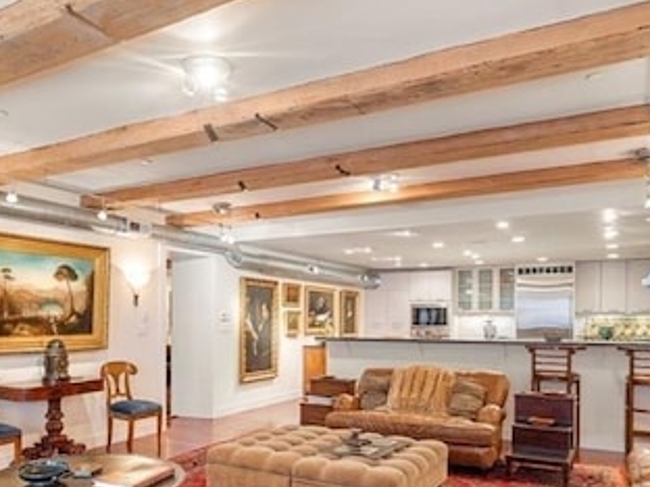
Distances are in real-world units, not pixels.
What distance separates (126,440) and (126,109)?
383cm

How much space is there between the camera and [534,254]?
9.63m

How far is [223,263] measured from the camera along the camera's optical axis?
795cm

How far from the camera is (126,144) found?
395 cm

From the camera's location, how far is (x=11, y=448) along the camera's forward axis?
473cm

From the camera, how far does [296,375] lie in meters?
9.97

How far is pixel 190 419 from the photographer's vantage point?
24.7ft

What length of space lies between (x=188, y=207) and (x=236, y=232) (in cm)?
112

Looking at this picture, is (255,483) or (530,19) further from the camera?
(255,483)

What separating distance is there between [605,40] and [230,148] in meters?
2.67

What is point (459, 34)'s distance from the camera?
283 centimetres

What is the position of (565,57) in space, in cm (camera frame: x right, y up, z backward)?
(99, 76, -276)

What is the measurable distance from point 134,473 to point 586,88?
123 inches

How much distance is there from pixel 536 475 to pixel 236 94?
4012 mm

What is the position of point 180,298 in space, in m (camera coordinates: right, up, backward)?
(-2.03, -0.79, -8.00)

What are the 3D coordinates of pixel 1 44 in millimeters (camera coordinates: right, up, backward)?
(-1329, 801, -2398)

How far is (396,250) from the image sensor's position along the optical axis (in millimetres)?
9080

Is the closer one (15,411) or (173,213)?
(15,411)

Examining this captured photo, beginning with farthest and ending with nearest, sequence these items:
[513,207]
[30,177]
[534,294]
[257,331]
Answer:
[534,294] → [257,331] → [513,207] → [30,177]

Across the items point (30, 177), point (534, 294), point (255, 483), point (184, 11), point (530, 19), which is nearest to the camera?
point (184, 11)

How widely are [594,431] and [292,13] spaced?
5243 millimetres

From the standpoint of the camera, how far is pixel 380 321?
12213 millimetres

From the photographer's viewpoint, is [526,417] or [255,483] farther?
[526,417]
